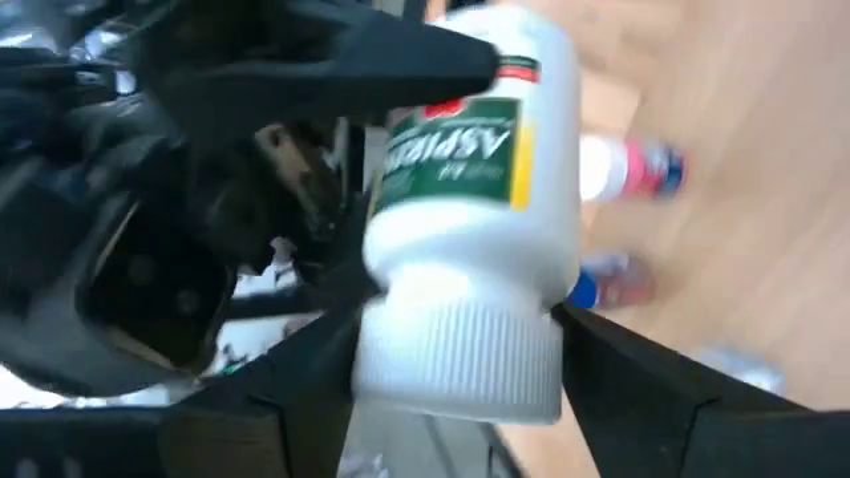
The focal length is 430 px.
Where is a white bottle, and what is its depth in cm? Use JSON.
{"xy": [470, 246], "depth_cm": 8.4}
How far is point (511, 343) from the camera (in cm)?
8.1
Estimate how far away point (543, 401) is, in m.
0.082
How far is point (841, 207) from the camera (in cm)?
21.9
